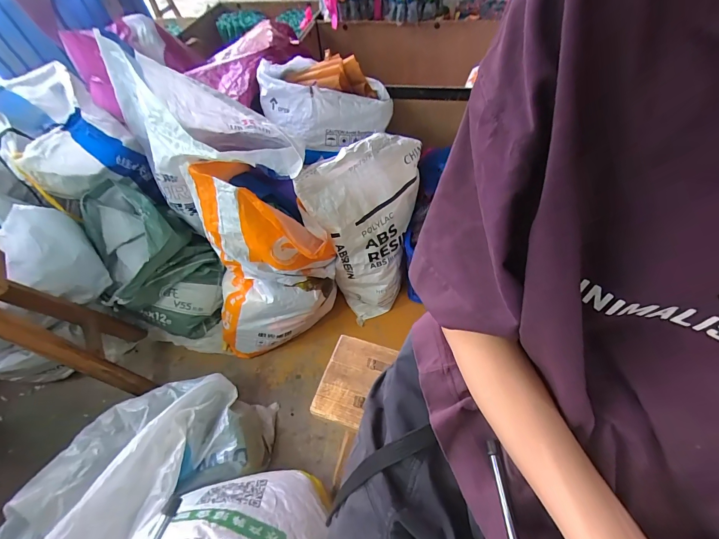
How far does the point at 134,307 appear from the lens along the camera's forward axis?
1114mm

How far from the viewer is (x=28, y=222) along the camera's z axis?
906 millimetres

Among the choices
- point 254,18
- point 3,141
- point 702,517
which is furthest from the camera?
point 254,18

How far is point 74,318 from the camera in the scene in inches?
40.40

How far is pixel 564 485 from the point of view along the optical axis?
251 millimetres

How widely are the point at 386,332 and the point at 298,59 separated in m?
0.994

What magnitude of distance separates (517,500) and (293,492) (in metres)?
0.574

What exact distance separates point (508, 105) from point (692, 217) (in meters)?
0.126

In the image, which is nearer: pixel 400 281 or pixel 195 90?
pixel 195 90

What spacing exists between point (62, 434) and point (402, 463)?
1.273 m

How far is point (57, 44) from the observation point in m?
1.240

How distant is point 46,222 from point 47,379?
22.07 inches

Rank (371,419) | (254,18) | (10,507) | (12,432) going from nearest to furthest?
(371,419) < (10,507) < (12,432) < (254,18)

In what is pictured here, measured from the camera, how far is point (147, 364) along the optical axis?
3.838ft

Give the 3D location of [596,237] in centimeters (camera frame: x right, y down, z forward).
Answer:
(15.4, -2.1, 22.1)

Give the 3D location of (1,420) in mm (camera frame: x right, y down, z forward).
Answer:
(-1223, 518, 1159)

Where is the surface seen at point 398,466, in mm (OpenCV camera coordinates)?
(40, 202, 349)

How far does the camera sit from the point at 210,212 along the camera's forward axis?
0.893 metres

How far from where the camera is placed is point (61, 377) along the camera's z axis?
114.9cm

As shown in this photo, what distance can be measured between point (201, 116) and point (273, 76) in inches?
10.02

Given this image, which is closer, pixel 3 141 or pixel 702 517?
pixel 702 517

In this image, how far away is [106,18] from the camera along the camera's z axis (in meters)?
1.204
